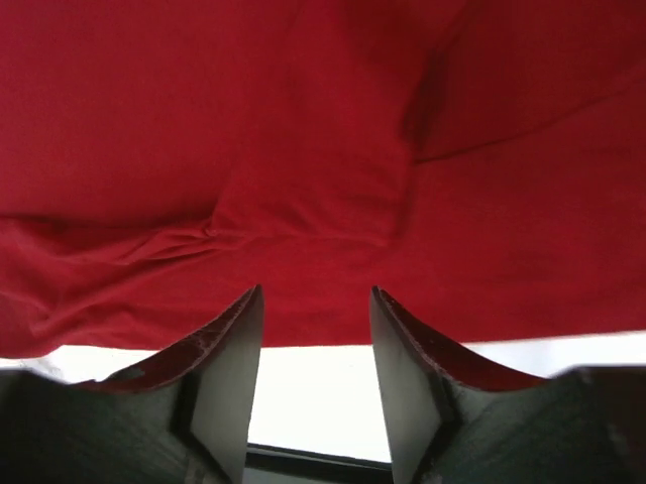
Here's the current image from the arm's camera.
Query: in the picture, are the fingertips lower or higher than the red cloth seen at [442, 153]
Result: Lower
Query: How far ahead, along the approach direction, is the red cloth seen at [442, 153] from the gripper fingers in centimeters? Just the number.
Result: 6.7
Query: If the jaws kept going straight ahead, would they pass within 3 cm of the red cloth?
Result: No
